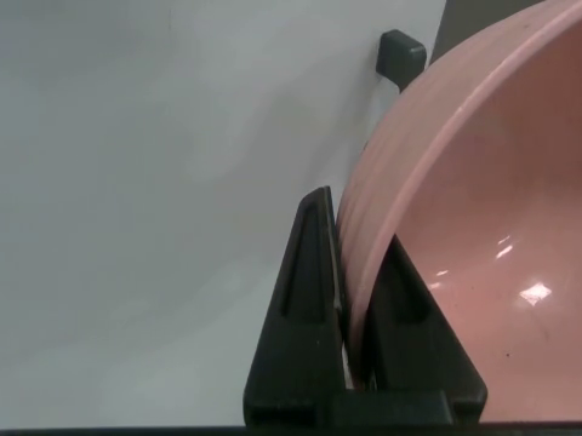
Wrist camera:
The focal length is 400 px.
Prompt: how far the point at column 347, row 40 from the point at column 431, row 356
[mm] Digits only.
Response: 111

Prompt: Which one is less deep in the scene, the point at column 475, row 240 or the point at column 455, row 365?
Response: point at column 455, row 365

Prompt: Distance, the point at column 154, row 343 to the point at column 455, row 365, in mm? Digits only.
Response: 168

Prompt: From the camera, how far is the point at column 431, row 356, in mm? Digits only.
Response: 67

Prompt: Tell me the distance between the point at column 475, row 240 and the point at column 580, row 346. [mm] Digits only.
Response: 55

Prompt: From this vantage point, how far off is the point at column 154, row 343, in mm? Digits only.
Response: 198

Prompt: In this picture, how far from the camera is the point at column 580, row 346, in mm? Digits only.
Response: 140

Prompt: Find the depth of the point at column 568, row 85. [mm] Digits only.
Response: 119

